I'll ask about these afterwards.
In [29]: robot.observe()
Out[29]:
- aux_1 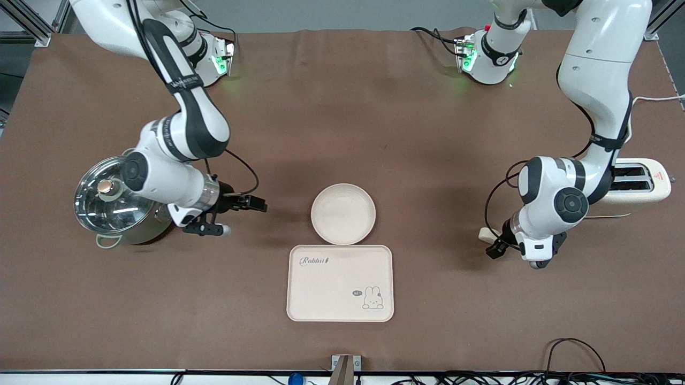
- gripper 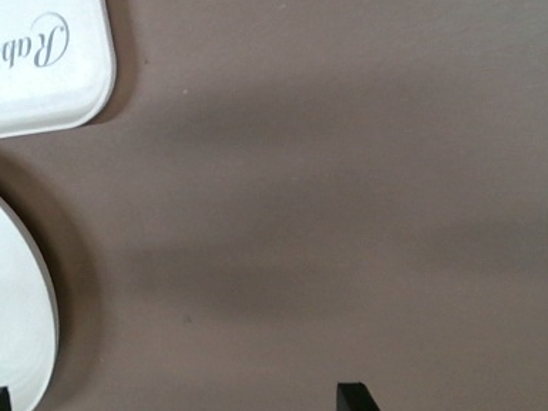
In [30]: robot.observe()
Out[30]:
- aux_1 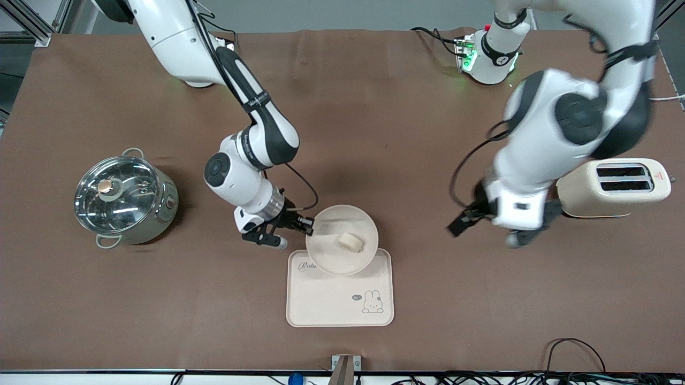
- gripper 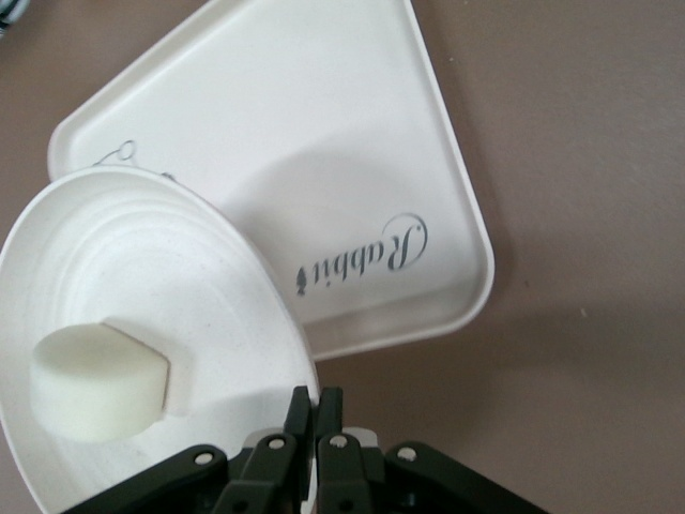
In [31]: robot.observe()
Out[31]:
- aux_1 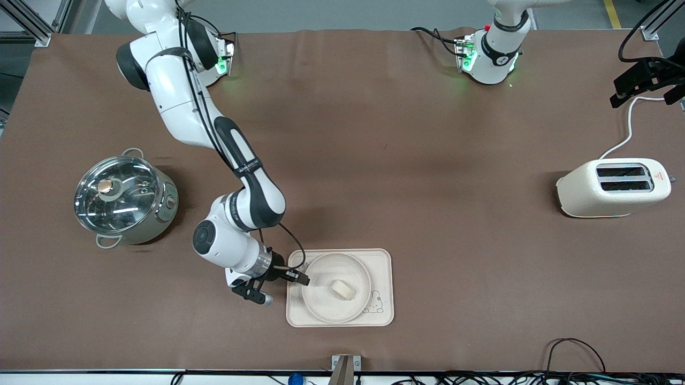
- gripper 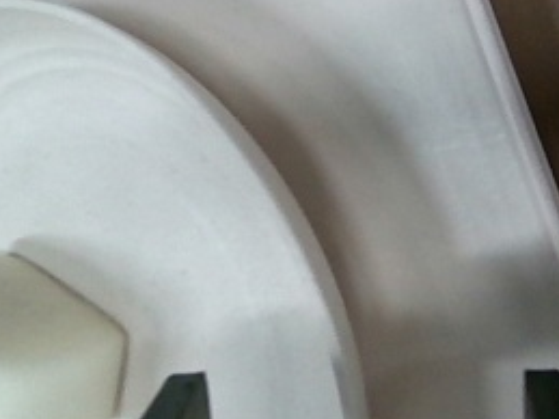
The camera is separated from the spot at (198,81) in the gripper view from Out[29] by 271 millimetres.
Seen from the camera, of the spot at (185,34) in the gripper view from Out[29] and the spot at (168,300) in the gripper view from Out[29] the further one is the spot at (168,300) in the gripper view from Out[29].
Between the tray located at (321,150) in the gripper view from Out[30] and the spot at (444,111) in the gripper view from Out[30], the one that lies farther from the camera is the tray located at (321,150) in the gripper view from Out[30].
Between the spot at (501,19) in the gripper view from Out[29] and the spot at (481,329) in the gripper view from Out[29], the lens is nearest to the spot at (501,19) in the gripper view from Out[29].
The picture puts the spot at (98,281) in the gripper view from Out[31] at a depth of 242 millimetres.
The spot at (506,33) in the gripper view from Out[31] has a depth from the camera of 160 millimetres.
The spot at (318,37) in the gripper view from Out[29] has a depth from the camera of 252 millimetres.
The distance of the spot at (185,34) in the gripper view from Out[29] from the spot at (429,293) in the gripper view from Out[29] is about 172 millimetres.
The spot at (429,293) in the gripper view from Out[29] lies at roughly 273 millimetres from the camera.
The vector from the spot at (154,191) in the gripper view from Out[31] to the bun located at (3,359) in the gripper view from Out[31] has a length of 53 millimetres.
